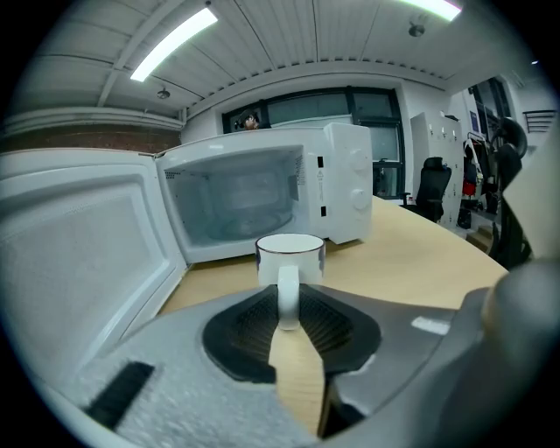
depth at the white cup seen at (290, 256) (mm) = 116
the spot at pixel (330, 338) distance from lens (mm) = 66
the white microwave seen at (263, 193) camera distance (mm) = 508
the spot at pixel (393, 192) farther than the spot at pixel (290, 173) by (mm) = 1815
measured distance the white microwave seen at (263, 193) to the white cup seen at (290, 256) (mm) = 425
